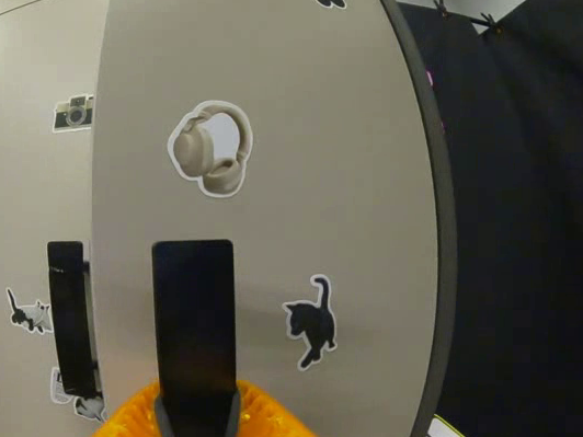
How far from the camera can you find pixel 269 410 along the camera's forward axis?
113mm

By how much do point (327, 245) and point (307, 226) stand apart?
1.6cm

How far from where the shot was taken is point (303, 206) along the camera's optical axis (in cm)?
18.1

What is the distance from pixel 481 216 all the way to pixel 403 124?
2.359 feet

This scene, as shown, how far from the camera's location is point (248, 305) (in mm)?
168

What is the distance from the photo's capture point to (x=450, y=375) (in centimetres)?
73.6

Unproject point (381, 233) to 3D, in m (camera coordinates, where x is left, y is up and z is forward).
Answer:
(-0.053, -0.010, 0.198)

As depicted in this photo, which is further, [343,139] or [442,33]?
[442,33]

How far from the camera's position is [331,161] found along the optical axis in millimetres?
189

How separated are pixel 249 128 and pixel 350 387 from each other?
0.177 meters

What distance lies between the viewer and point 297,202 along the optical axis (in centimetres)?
18.0

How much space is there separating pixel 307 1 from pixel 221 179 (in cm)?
15.4

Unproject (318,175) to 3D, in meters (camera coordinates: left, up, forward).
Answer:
(-0.015, 0.025, 0.185)

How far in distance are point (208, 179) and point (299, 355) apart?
4.56 inches

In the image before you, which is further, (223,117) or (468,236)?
(468,236)

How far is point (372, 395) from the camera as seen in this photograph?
19.4cm

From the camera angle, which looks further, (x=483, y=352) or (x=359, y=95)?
(x=483, y=352)

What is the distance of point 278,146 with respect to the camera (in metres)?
0.178

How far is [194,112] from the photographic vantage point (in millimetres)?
163

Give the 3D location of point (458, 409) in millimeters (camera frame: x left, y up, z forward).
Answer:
(-478, -538, 714)

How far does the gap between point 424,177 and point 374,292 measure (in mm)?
86
